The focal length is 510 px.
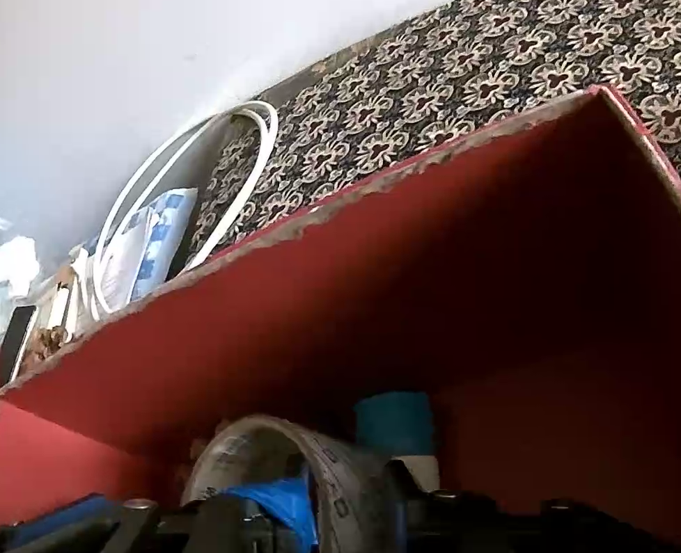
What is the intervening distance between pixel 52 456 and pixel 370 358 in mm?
177

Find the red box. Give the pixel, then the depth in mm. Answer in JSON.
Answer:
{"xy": [491, 306], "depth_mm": 177}

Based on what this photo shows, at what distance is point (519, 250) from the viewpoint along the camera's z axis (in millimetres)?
154

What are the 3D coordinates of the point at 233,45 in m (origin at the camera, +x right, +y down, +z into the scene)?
(-0.105, -0.232, 0.474)

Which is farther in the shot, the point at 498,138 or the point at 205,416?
the point at 205,416

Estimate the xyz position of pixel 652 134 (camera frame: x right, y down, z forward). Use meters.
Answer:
(0.166, -0.082, 0.237)

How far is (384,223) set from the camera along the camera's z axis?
14.6cm

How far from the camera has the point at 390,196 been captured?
13.8 cm

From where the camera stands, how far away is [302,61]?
19.25 inches

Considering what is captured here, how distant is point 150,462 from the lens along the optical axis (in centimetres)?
28.2

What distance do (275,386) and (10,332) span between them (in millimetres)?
479

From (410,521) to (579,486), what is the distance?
0.11 meters

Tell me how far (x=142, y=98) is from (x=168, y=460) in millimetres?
404

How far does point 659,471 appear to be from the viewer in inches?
5.97

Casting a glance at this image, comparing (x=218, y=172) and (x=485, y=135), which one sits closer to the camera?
(x=485, y=135)

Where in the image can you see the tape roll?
(282,438)

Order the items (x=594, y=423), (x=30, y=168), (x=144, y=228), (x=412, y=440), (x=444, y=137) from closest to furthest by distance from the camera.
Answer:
(x=594, y=423), (x=412, y=440), (x=444, y=137), (x=144, y=228), (x=30, y=168)

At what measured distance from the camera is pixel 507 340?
0.636 ft

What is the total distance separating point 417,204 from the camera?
0.458 ft
